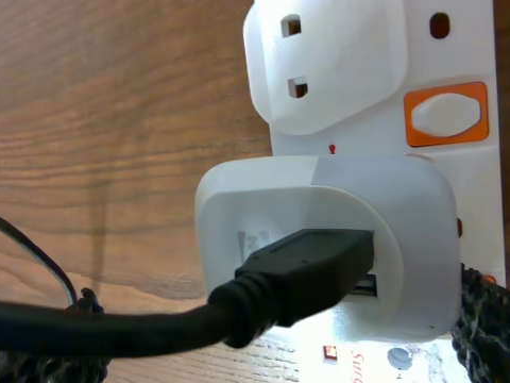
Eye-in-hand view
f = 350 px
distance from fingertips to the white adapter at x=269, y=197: 4 centimetres.
